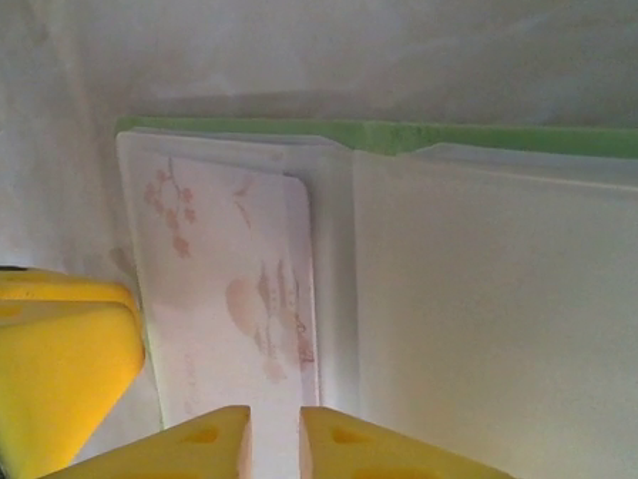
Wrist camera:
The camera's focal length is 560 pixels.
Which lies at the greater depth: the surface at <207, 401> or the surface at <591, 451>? the surface at <207, 401>
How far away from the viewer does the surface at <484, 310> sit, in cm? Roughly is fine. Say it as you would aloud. nine centimetres
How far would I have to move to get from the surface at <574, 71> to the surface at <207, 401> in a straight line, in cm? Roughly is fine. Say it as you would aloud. eleven centimetres
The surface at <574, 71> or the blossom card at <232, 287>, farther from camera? the blossom card at <232, 287>
